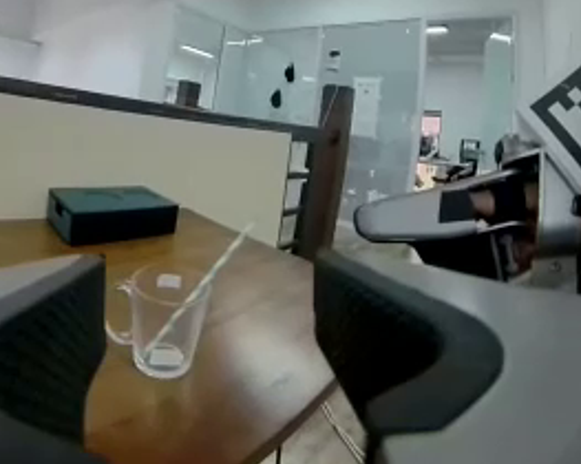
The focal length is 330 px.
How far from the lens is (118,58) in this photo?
10.705ft

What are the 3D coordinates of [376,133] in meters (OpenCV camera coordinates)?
(1.018, -1.072, 3.770)

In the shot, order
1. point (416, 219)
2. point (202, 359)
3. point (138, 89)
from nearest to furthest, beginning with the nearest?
point (416, 219), point (202, 359), point (138, 89)

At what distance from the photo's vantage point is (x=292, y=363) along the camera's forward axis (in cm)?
42.6

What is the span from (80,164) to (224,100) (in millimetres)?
4078

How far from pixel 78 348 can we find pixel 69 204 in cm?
58.2

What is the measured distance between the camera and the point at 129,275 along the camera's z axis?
20.67 inches

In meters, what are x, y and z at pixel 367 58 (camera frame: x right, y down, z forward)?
(0.987, -1.953, 3.580)

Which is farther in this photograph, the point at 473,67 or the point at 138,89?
the point at 473,67

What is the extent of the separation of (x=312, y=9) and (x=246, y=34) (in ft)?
3.786

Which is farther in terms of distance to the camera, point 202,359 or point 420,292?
point 202,359

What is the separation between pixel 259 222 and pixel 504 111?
3282 millimetres

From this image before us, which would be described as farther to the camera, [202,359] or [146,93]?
[146,93]

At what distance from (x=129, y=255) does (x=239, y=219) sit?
0.610 meters

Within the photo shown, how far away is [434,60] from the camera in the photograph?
3.824 m

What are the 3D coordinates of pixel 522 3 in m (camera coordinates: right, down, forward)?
(2.438, -1.964, 2.540)

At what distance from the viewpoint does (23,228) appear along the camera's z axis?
1.763 feet

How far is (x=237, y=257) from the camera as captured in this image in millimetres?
695

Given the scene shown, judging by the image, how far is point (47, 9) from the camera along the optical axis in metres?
3.322

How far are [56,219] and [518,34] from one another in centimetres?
388.6

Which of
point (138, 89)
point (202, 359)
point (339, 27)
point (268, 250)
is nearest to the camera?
point (202, 359)

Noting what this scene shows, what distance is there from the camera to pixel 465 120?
12.835ft

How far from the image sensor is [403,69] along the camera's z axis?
3419 millimetres
